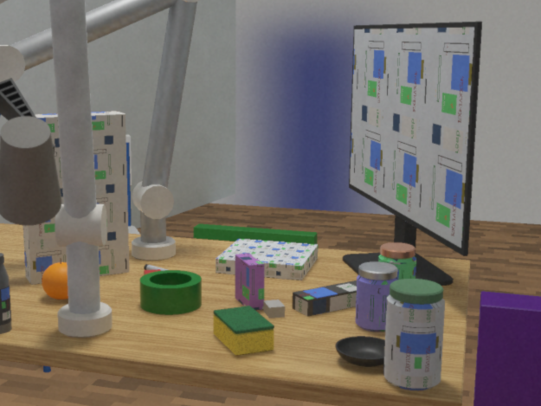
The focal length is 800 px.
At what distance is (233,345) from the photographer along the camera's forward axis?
1.218 metres

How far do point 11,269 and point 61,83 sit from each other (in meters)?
0.601

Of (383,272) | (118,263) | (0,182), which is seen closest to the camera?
(0,182)

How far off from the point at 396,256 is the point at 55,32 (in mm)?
668

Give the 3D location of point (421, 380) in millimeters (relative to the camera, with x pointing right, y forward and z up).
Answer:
(205, 1102, -240)

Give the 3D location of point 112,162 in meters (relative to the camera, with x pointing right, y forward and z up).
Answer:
(-0.310, 1.567, 0.080)

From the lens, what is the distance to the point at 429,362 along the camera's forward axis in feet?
3.608

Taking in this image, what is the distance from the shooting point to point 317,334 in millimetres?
1309

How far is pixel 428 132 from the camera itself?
146.9cm

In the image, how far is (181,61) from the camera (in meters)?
1.667

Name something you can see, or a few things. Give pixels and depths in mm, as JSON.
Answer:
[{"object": "box", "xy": [249, 280], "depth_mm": 1401}, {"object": "bowl", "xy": [362, 351], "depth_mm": 1232}, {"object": "sponge", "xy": [243, 330], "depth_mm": 1210}]

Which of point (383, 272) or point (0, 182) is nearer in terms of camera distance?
point (0, 182)

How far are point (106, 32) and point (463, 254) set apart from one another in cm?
81.7

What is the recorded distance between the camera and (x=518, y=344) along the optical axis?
2.526 metres

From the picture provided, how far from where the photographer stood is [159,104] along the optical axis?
1.677 metres

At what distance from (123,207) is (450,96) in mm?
664

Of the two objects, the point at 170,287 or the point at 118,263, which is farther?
the point at 118,263

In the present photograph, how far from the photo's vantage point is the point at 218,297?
58.41 inches
